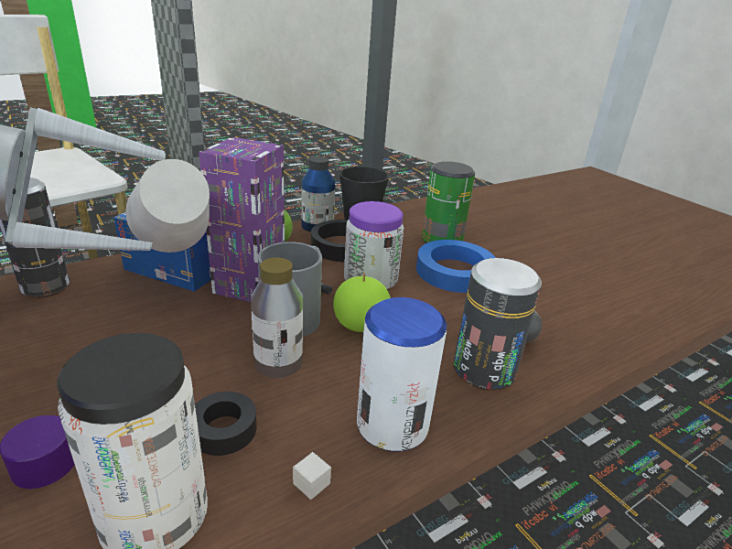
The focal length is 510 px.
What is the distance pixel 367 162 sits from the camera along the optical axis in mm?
2519

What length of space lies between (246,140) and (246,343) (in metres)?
0.237

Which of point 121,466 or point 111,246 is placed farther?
point 111,246

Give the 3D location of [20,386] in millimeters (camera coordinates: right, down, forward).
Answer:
(-326, 106, 483)

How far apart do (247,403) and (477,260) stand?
1.363ft

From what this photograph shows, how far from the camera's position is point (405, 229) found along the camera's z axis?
33.51 inches

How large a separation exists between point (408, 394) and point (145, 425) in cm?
19.8

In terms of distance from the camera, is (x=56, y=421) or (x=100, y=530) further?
(x=56, y=421)

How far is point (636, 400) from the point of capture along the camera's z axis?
4.871 ft

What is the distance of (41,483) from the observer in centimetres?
39.0

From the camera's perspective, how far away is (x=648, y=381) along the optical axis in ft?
5.130

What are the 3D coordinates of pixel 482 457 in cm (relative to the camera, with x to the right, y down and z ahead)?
(10.3, 16.2, 45.1)

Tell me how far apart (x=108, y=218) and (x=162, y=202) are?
2091mm

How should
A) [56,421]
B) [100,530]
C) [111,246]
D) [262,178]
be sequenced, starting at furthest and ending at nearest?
[262,178] > [111,246] > [56,421] > [100,530]

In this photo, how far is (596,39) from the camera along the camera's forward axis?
2425 millimetres

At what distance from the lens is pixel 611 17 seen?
2350 millimetres

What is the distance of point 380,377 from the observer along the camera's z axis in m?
0.407

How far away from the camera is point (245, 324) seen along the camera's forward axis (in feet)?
1.942

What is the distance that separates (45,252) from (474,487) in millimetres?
1008

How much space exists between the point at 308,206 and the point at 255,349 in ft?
1.111

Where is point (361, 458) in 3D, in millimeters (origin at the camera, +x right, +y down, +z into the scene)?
(-4, 157, 437)

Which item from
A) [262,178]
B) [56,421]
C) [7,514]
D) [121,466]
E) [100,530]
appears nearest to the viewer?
[121,466]

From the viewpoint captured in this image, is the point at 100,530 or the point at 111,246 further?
the point at 111,246
